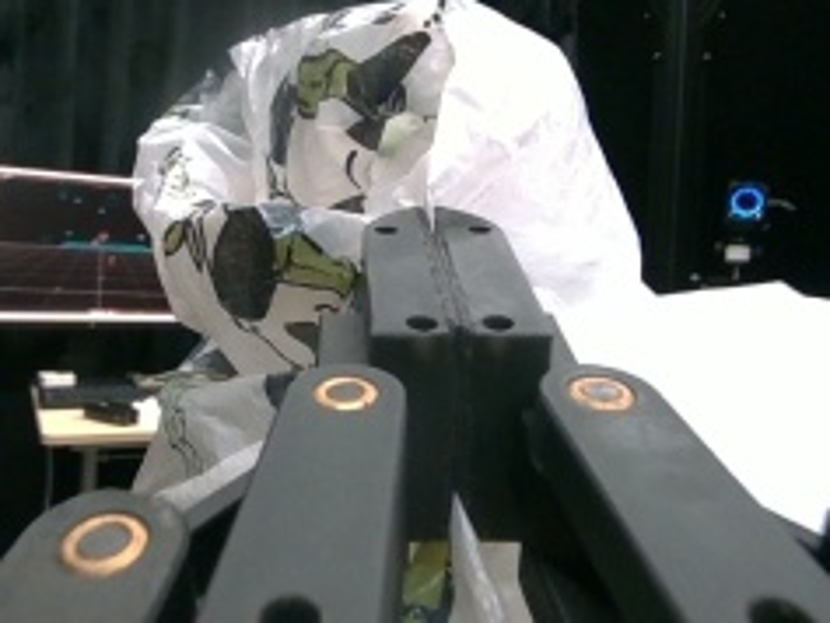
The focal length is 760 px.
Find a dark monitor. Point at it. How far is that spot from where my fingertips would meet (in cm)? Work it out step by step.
Where the fingertips would meet: pixel (422, 277), depth: about 11.2 cm
Dark monitor: pixel (54, 257), depth: about 169.7 cm
Forward = object depth - fingertip depth = 169.7 - 11.2 = 158.5 cm
Right of the fingertips: about -67.3 cm
Down from the fingertips: about 5.0 cm
Total distance = sqrt(forward^2 + right^2 + down^2) = sqrt(158.5^2 + (-67.3)^2 + 5.0^2) = 172.3 cm
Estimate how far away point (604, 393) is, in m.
0.074
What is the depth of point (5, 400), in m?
1.851
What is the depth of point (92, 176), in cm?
173.8
